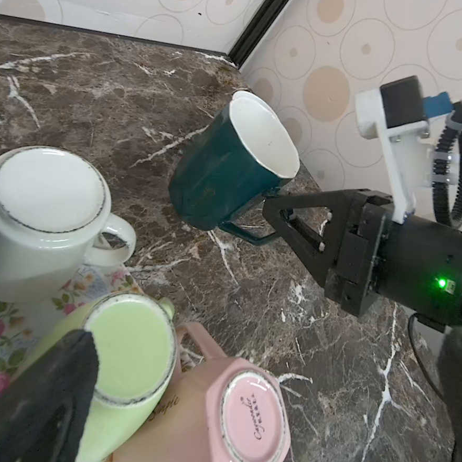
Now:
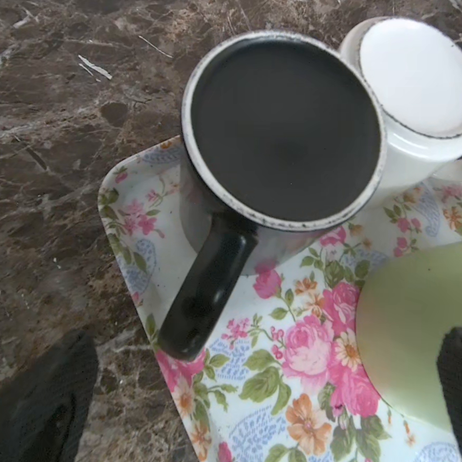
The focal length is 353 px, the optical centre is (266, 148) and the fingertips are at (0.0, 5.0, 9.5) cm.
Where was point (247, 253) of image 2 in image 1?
out of view
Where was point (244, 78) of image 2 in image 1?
out of view
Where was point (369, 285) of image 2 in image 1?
[19, 369]
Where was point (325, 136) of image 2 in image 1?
out of view
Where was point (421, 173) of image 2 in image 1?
[60, 261]
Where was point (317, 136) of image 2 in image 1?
out of view
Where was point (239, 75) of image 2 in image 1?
out of view
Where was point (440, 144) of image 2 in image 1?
[57, 237]
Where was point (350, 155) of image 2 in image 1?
out of view
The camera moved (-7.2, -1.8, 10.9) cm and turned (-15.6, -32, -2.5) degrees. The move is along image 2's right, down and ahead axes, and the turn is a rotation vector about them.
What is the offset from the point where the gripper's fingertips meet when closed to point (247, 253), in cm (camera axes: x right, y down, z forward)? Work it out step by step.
Same point in image 1: out of view, so can't triangulate
Estimated depth ≈ 12.2 cm
Right of the camera ≈ -0.6 cm
Down from the camera ≈ 3.4 cm
Offset = (right, down, depth) - fingertips = (-0.6, 3.4, 12.2) - (0.0, 5.0, 9.5) = (-0.6, -1.6, 2.7) cm
Is that point where the fingertips would close? no
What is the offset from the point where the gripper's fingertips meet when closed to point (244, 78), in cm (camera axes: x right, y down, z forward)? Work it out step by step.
Same point in image 1: out of view, so can't triangulate
Estimated depth ≈ 13.6 cm
Right of the camera ≈ -0.8 cm
Down from the camera ≈ -2.5 cm
Offset = (right, down, depth) - fingertips = (-0.8, -2.5, 13.6) - (0.0, 5.0, 9.5) = (-0.8, -7.5, 4.1) cm
Is that point where the fingertips would close? no
